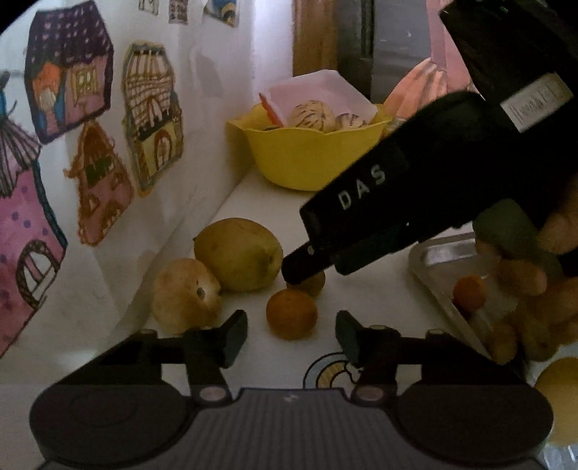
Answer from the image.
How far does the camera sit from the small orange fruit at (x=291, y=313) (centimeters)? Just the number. 15.7
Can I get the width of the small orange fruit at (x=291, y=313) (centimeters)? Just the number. 3.2
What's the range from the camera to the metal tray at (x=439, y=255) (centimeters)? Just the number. 22.9
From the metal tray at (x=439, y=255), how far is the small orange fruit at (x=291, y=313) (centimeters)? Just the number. 16.2
